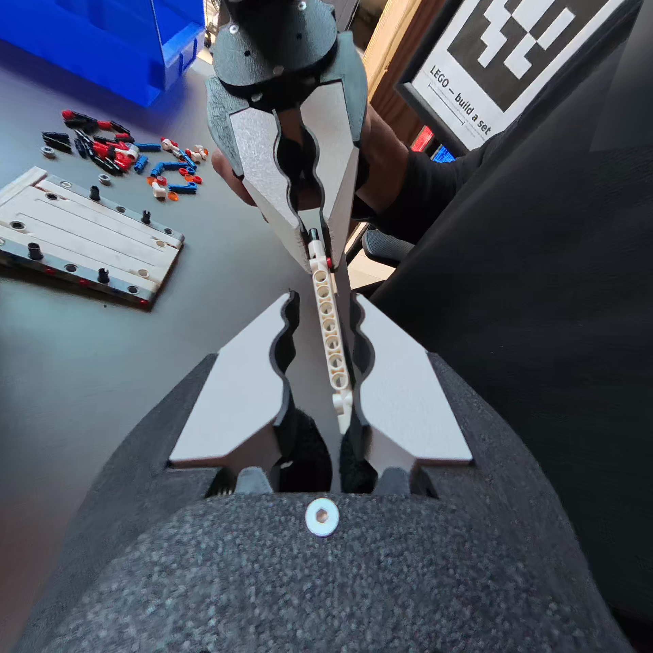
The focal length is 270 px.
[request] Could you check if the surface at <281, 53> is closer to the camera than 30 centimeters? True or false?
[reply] True.
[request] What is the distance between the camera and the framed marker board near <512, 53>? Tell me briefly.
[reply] About 42.6 centimeters.
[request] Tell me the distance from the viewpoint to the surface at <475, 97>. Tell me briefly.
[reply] About 47.4 centimeters.
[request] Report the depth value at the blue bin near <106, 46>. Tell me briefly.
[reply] I'd say 25.9 centimeters.
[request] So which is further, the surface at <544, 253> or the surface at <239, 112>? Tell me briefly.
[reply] That's the surface at <544, 253>.
